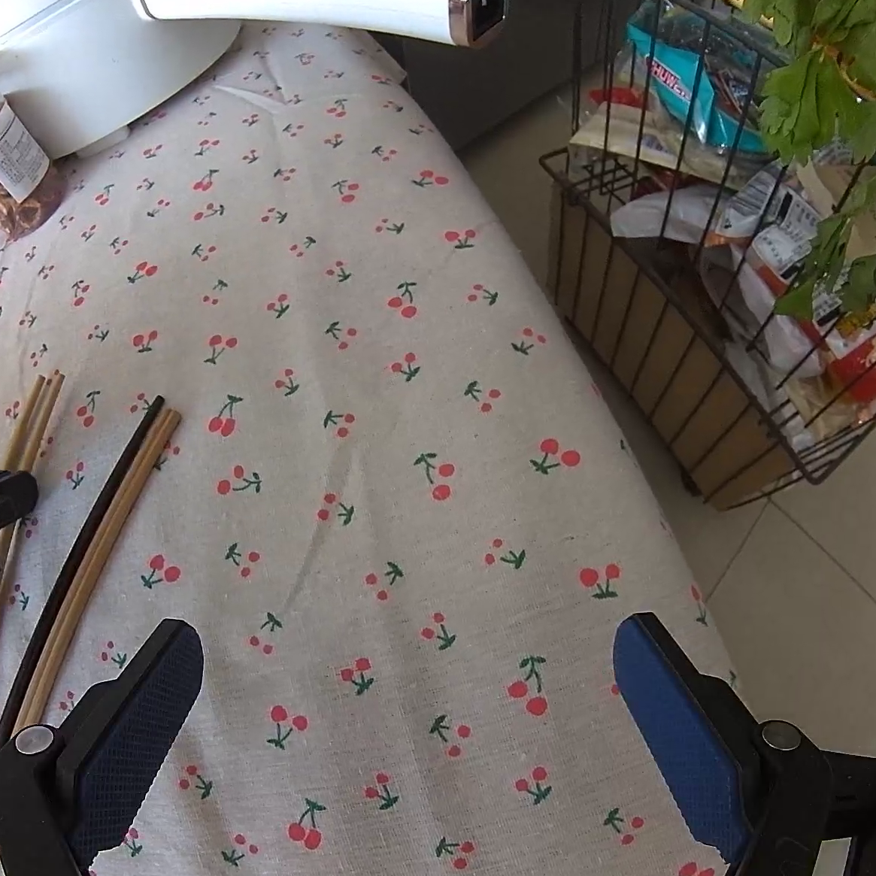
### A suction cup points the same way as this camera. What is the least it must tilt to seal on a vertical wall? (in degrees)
66

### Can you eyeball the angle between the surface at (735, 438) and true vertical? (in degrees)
5

